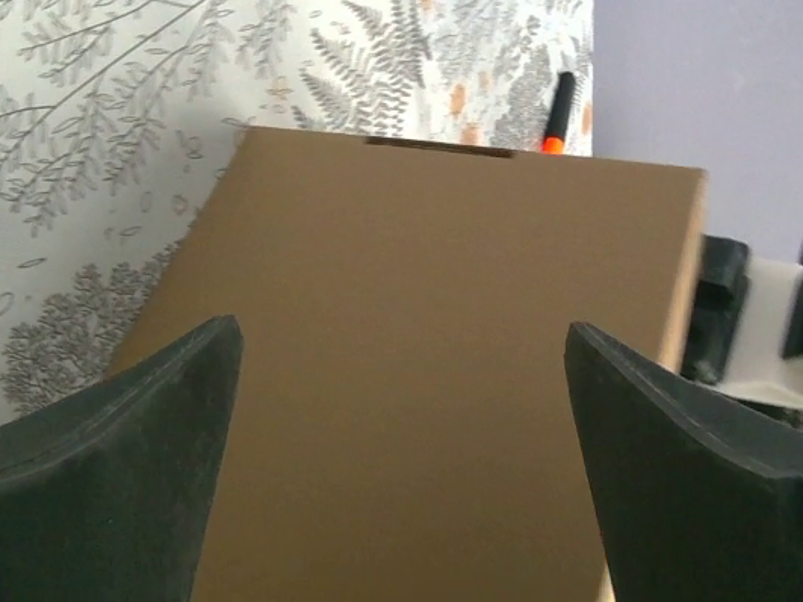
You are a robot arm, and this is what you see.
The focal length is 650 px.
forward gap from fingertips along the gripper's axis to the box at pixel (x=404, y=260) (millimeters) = 48
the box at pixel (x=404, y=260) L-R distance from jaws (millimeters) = left: 1
